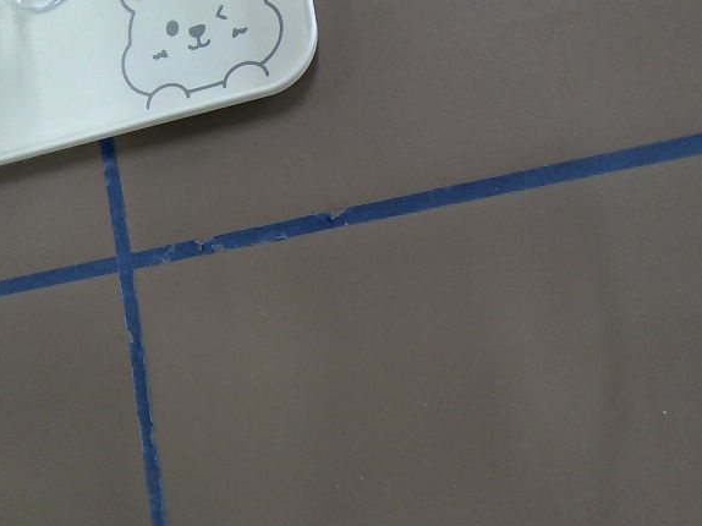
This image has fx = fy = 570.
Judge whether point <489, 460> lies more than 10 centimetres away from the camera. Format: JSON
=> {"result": true}
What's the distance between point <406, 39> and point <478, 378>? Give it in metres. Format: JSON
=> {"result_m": 0.186}
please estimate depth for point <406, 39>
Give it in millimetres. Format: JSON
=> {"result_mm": 309}
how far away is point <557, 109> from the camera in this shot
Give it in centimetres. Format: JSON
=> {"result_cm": 29.0}
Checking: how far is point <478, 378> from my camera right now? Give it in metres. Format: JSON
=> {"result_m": 0.293}
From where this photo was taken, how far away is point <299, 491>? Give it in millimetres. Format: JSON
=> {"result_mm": 311}
